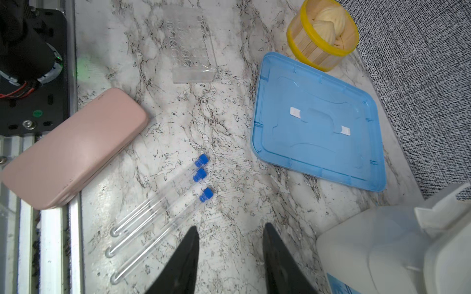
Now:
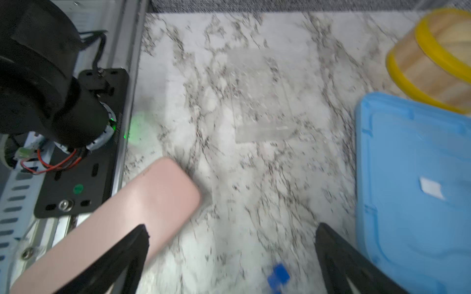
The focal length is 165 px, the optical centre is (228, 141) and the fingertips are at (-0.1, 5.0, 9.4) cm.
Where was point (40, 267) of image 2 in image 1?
[16, 164]
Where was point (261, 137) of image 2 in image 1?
[193, 80]
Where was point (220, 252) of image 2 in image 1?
[164, 152]
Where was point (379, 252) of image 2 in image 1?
[261, 147]
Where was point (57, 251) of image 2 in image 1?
[29, 153]
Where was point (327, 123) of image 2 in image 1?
[241, 72]
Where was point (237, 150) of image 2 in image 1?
[174, 88]
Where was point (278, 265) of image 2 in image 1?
[201, 155]
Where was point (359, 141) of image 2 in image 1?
[258, 84]
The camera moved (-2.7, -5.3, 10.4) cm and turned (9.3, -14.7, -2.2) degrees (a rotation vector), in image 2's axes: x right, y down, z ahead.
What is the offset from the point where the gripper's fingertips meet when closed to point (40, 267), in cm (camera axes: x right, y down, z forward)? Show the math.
Match in image 1: (16, 164)
Lens distortion: small
Corrected for the turn = (16, 164) rotated by (-9.3, 14.7, 2.2) degrees = (97, 178)
Shift in y = 178 - 267 = -89 px
Pixels from centre = 178 - 141 = 37 px
Depth = (focal length × move down - pixels from centre × move ahead) / shift = (165 × (-5.3) - 37 × 10.4) / (-89) = (-874.5 - 384.8) / (-89) = -1259.3 / (-89) = 14.1 cm
Right of the camera ≈ -16.1 cm
Down from the camera ≈ 10.2 cm
Offset = (right, down, depth) - fingertips = (-16.1, 10.2, 14.1) - (-0.1, 5.0, 9.4) = (-16.0, 5.2, 4.7) cm
Between the fingers? no
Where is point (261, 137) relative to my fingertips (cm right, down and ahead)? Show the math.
Match in image 1: (193, 80)
Lens distortion: small, but non-square pixels can throw off triangulation
Estimated depth ≈ 23.5 cm
Right of the camera ≈ 4.7 cm
Down from the camera ≈ -0.4 cm
Offset = (right, down, depth) - fingertips = (4.7, -0.4, 23.5) - (-0.1, 5.0, 9.4) = (4.8, -5.4, 14.1) cm
Between the fingers? no
